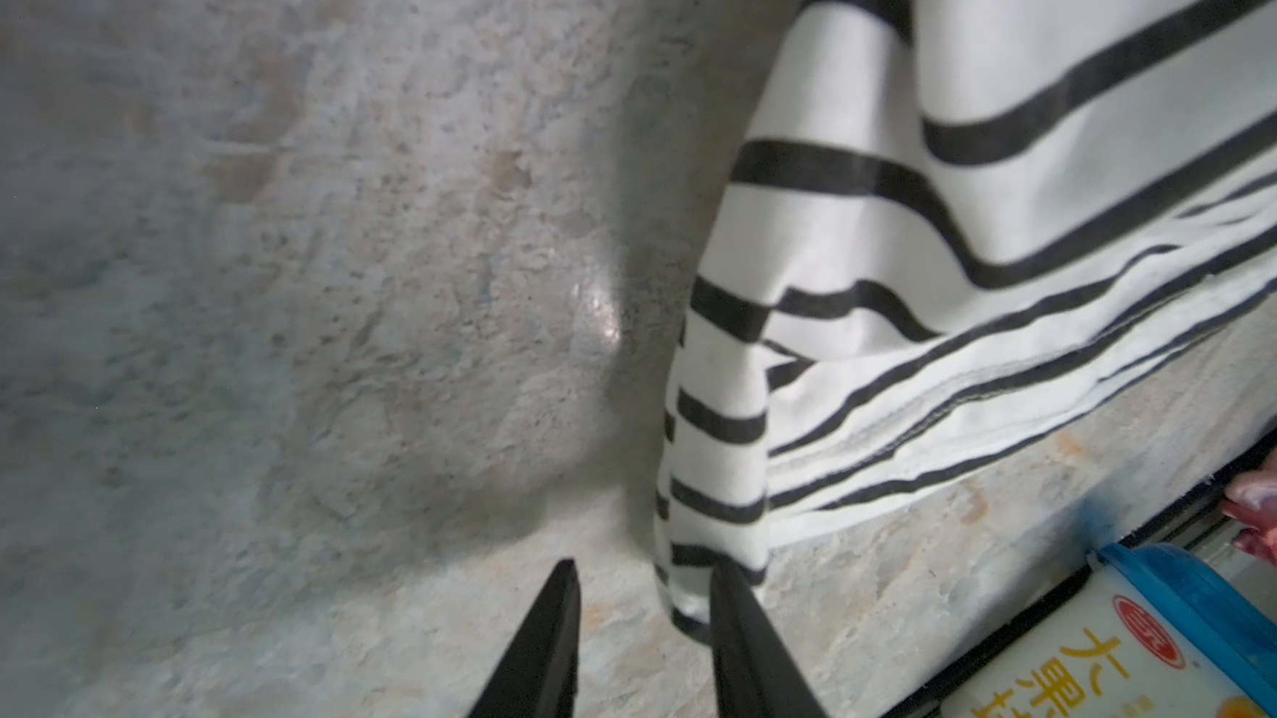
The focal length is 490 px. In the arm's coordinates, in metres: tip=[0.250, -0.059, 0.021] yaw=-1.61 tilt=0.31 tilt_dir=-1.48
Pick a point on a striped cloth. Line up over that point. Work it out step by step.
Striped cloth: at (1041, 173)
Spot straight below the gripper: (613, 501)
Offset right in the picture ≈ 0.046 m
Offset up in the picture ≈ 0.074 m
Picture right, in the arm's axes = (cos(yaw), sin(yaw)) = (cos(-1.61), sin(-1.61)) = (-0.039, -0.999)
Picture up, in the arm's axes = (-sin(yaw), cos(yaw)) = (0.999, -0.039)
Move = offset right × picture right + offset up × picture up = 0.046 × (-0.039, -0.999) + 0.074 × (0.999, -0.039) = (0.072, -0.049) m
Goal = tip + move = (0.250, -0.059) + (0.072, -0.049) = (0.322, -0.108) m
Length of the move = √(0.072² + (-0.049)²) = 0.087 m
Lined up to begin with (within 0.02 m)? 0.087 ≥ 0.02, so no
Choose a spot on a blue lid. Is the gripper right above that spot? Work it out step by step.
Blue lid: at (1195, 600)
Spot straight below the gripper: (613, 501)
Offset right in the picture ≈ 0.213 m
Offset up in the picture ≈ -0.084 m
Picture right, in the arm's axes = (cos(yaw), sin(yaw)) = (cos(-1.61), sin(-1.61)) = (-0.039, -0.999)
Picture up, in the arm's axes = (-sin(yaw), cos(yaw)) = (0.999, -0.039)
Move = offset right × picture right + offset up × picture up = 0.213 × (-0.039, -0.999) + (-0.084) × (0.999, -0.039) = (-0.092, -0.210) m
Goal = tip + move = (0.250, -0.059) + (-0.092, -0.210) = (0.158, -0.269) m
Length of the move = √((-0.092)² + (-0.210)²) = 0.229 m
Lined up (within 0.02 m)? 0.229 ≥ 0.02, so no
